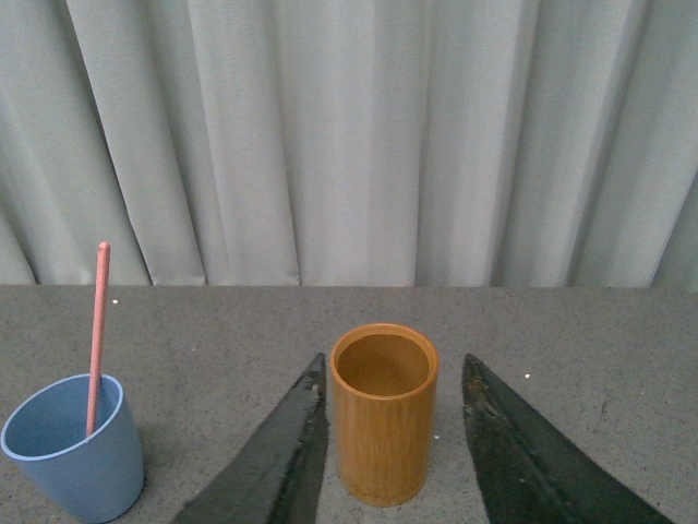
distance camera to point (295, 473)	6.7cm.
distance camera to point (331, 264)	63.7cm.
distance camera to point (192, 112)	53.8cm.
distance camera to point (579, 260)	66.0cm.
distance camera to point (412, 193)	57.4cm.
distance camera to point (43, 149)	54.1cm.
